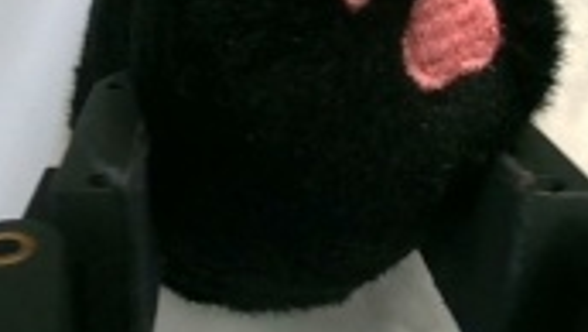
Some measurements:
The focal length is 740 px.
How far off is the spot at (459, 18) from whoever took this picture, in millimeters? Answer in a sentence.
The range from the camera to the spot at (459, 18) is 84 mm.

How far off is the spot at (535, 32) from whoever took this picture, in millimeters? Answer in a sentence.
The range from the camera to the spot at (535, 32) is 90 mm.

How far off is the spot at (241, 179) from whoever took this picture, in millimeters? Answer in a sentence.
The range from the camera to the spot at (241, 179) is 84 mm.

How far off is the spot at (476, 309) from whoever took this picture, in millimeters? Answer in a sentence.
The range from the camera to the spot at (476, 309) is 87 mm.

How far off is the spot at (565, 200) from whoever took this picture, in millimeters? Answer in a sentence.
The range from the camera to the spot at (565, 200) is 76 mm.

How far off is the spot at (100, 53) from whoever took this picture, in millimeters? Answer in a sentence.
The range from the camera to the spot at (100, 53) is 108 mm.

